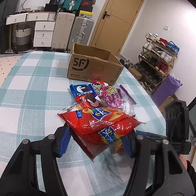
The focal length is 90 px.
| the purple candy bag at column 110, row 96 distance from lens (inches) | 10 |
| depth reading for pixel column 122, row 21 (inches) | 68 |
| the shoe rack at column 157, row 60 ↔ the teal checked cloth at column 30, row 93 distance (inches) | 74 |
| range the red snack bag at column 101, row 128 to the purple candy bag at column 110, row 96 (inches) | 7 |
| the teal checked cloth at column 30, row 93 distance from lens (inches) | 9 |
